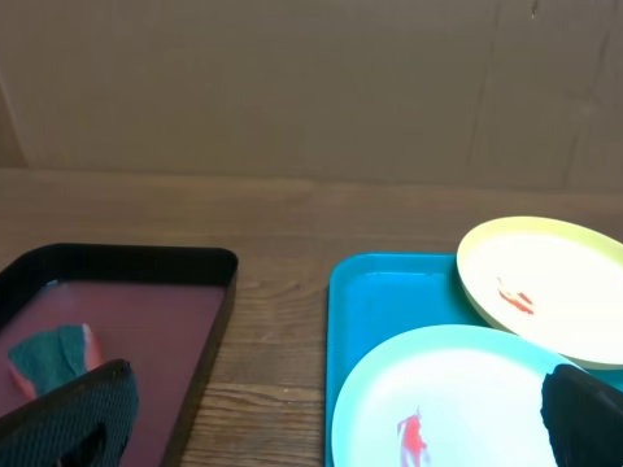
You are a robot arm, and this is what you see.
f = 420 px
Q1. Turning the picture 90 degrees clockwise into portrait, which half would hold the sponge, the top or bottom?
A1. Top.

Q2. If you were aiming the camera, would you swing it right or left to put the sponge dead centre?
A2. Left.

